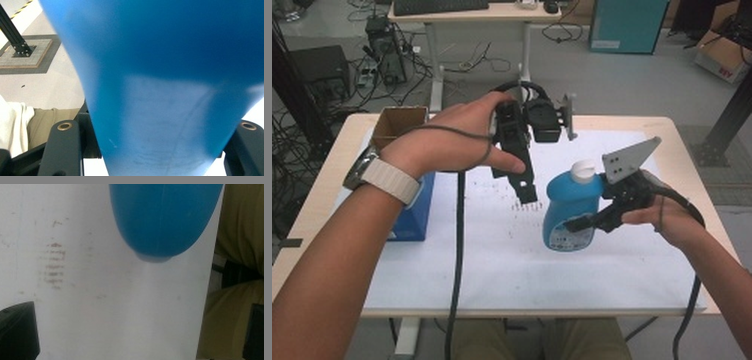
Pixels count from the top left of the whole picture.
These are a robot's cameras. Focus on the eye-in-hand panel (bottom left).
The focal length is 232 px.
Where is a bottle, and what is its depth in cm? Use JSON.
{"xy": [165, 211], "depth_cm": 10.3}
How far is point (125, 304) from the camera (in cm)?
35.9
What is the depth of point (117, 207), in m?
0.113
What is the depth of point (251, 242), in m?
0.452
